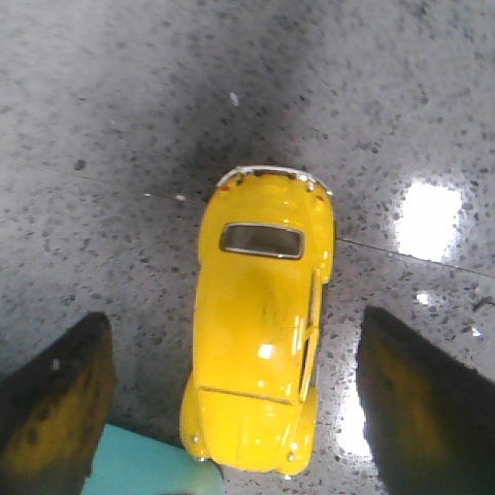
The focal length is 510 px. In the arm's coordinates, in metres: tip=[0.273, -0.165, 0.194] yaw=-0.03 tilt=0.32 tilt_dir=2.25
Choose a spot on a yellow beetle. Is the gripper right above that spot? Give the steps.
Yellow beetle: pixel (267, 231)
Going straight down, the gripper lands at: (251, 325)
Error right in the picture ≈ 0.002 m
Error up in the picture ≈ 0.027 m
Picture right, in the arm's axes = (cos(yaw), sin(yaw)) = (cos(-0.03), sin(-0.03)) = (1.000, -0.030)
Picture up, in the arm's axes = (-sin(yaw), cos(yaw)) = (0.030, 1.000)
Move = error right * picture right + error up * picture up = 0.002 * (1.000, -0.030) + 0.027 * (0.030, 1.000) = (0.003, 0.027) m
Target = tip + move = (0.273, -0.165) + (0.003, 0.027) = (0.276, -0.138) m
Distance to move = sqrt(0.003^2 + 0.027^2) = 0.027 m
Lined up (within 0.02 m)? 0.027 >= 0.02, so no
